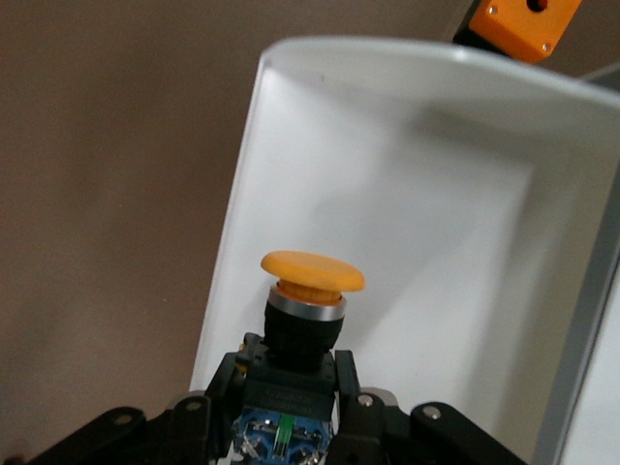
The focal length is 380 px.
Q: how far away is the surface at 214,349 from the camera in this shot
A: 19.3cm
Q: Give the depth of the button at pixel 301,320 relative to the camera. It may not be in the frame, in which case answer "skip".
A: 13.4cm
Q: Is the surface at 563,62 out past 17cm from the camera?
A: yes
